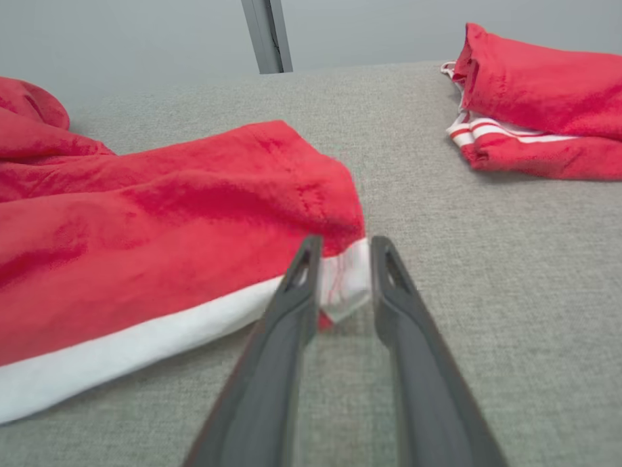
The estimated depth of the spot at pixel [83, 279] from the camera is 14 centimeters.
From the lens, the spot at pixel [96, 38] is about 62 centimeters away.
The distance between the camera and the spot at pixel [147, 334] comes out to 13 centimeters.
Along the camera's viewing axis, the spot at pixel [319, 214] is 13 centimeters out.
The extra depth of the spot at pixel [284, 62] over the spot at pixel [596, 252] is 48 centimeters.
